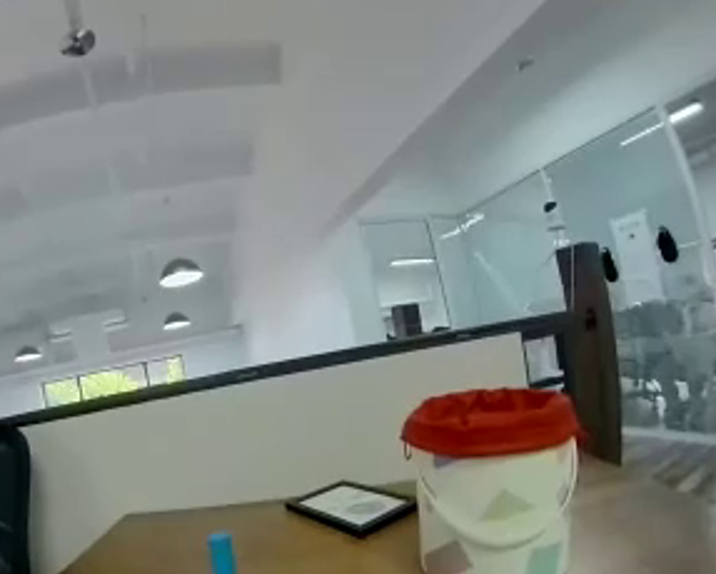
How far would I have to move to get from the blue block seen at (218, 557) to point (522, 502) in a straight line? [metres]

Around 0.372 m.

Please report the distance between the lens and the container seen at (500, 497). [metres]

Its depth is about 0.348 m.

How far is the blue block seen at (218, 557) from me, looking through this camera? [metres]

It's 0.388 m away.

Is point (522, 502) in excess of 0.6 m from the lens? (yes/no)

no

